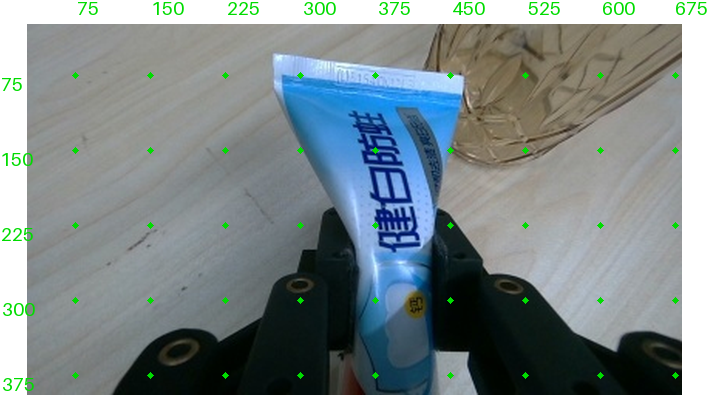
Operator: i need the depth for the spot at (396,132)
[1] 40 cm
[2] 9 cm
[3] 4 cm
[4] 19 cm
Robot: [2] 9 cm
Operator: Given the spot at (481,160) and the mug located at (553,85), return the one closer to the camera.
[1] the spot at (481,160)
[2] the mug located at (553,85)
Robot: [2] the mug located at (553,85)
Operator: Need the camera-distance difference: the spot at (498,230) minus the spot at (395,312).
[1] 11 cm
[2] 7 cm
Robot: [2] 7 cm
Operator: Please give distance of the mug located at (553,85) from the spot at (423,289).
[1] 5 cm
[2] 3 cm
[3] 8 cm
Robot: [3] 8 cm
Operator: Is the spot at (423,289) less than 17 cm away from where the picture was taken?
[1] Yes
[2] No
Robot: [1] Yes
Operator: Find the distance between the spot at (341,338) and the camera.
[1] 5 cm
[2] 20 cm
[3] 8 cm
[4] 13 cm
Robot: [3] 8 cm
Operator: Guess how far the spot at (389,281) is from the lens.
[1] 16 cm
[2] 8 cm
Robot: [2] 8 cm
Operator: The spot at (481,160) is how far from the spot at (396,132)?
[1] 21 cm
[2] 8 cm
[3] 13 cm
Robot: [2] 8 cm
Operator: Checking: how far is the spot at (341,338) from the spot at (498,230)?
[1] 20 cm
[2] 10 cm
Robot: [2] 10 cm
